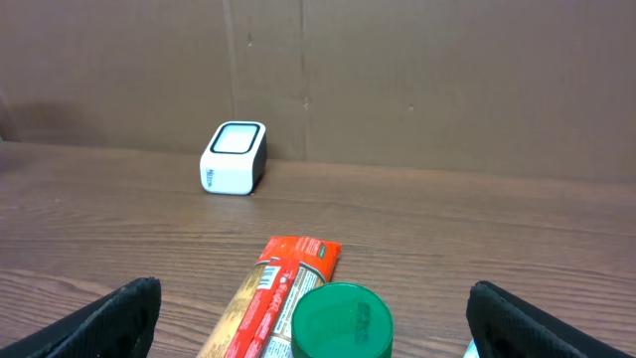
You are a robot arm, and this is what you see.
<question>Horizontal alignment with the small barcode at (270, 272) requires moving which way, left or right?</question>
<answer>left</answer>
<question>Would the gripper have to move left or right to meet the green lid?</question>
<answer>right</answer>
<question>In the wrist cam view, is the green lid up or down from where the gripper points, and by how much (inches)? Count down as positive.</question>
<answer>4</answer>
